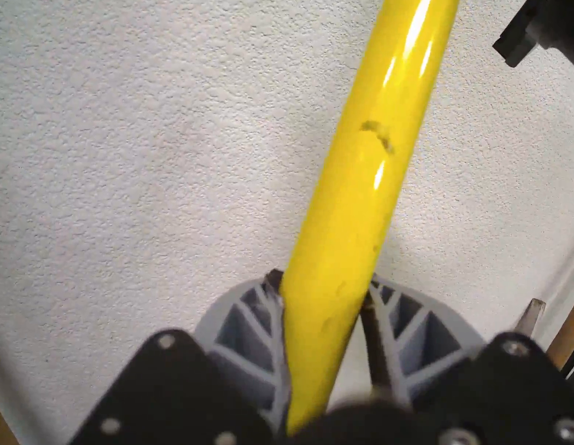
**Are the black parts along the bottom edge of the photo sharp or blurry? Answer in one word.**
Blurry

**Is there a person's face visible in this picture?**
No, there is no face in the picture.

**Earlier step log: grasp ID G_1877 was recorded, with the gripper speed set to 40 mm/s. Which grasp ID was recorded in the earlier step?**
Grasp ID G_1877

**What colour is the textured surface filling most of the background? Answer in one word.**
White

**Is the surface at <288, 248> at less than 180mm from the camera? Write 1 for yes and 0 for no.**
0

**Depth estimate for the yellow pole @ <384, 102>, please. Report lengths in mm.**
100

